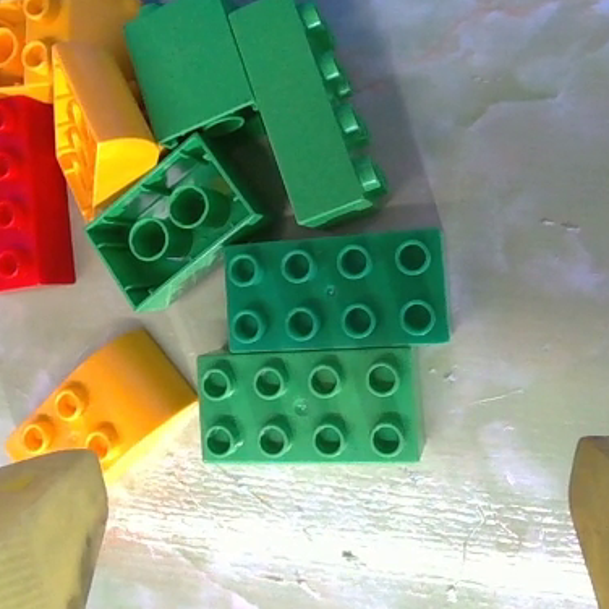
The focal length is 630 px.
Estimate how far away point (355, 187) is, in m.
0.17
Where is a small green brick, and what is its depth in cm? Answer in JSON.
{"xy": [370, 290], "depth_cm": 17.5}
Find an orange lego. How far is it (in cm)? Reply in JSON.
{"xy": [106, 146], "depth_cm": 16.3}
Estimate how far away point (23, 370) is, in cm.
22.2
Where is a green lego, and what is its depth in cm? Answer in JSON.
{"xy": [318, 405], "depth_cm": 17.6}
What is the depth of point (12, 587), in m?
0.07
